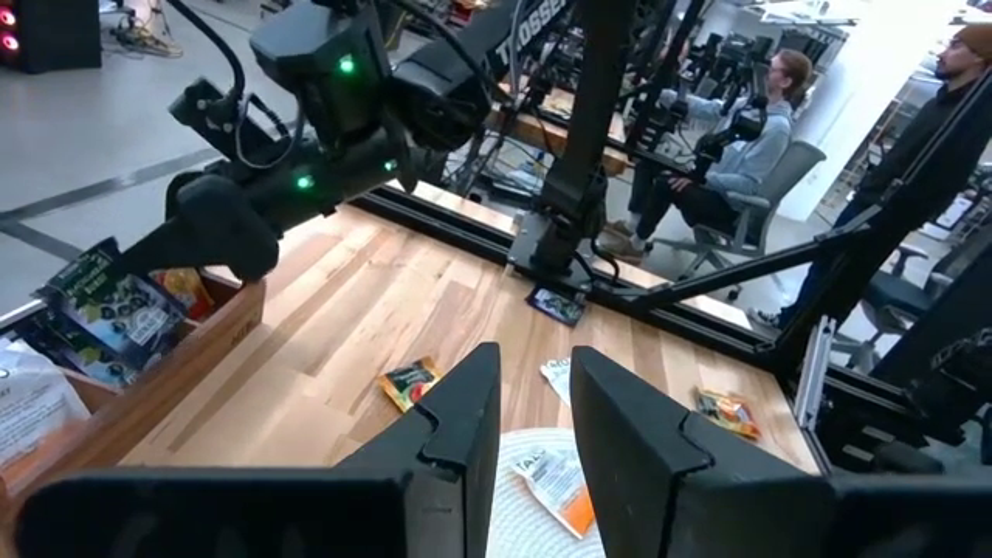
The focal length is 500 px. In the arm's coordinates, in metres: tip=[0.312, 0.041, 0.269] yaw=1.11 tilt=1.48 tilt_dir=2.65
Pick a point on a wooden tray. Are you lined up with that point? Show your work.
Wooden tray: pixel (90, 444)
Spot straight below the gripper: below the picture
Error right in the picture: about -0.192 m
Error up in the picture: about 0.129 m
Picture right, in the arm's axes = (cos(yaw), sin(yaw)) = (cos(1.11), sin(1.11)) = (0.445, 0.896)
Picture up, in the arm's axes = (-sin(yaw), cos(yaw)) = (-0.896, 0.445)
Move = error right * picture right + error up * picture up = -0.192 * (0.445, 0.896) + 0.129 * (-0.896, 0.445) = (-0.201, -0.115) m
Target = tip + move = (0.312, 0.041) + (-0.201, -0.115) = (0.111, -0.074) m
Distance to move = sqrt((-0.201)^2 + (-0.115)^2) = 0.232 m
Lined up (within 0.02 m)? 0.232 >= 0.02, so no
